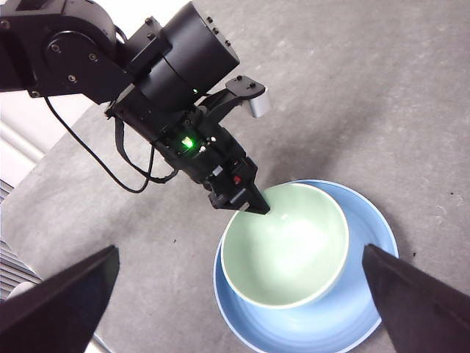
Question: Which way along the image's horizontal axis does the bowl located at 286,246 need to go to meet the plate located at 367,312? Reply with left or right. Answer in JSON.
Answer: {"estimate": "right"}

Question: Is the plate located at 367,312 down or up from the bowl located at 286,246, going by the image? Answer in JSON.
Answer: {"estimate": "down"}

Question: Would the fingertips end up beyond the plate located at 367,312 if the gripper moved forward exactly 0.081 m? Answer in JSON.
Answer: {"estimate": false}

